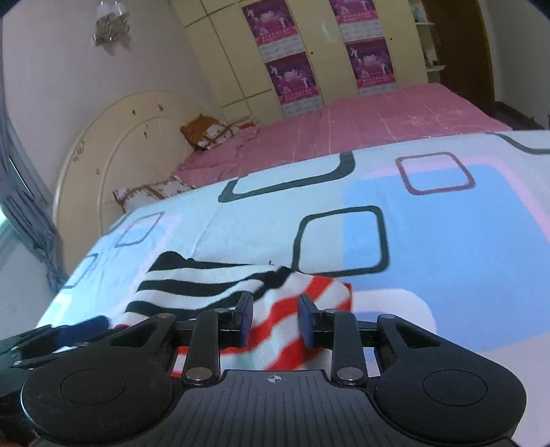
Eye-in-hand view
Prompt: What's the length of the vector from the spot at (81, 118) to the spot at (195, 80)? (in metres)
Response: That's roughly 1.271 m.

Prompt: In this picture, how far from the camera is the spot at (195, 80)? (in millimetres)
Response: About 1876 mm from the camera.

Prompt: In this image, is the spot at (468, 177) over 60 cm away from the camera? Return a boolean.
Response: false

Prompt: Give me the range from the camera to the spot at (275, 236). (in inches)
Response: Close to 12.9 in.

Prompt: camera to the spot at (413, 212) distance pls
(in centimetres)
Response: 27.2 cm.

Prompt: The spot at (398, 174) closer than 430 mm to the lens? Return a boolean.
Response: true

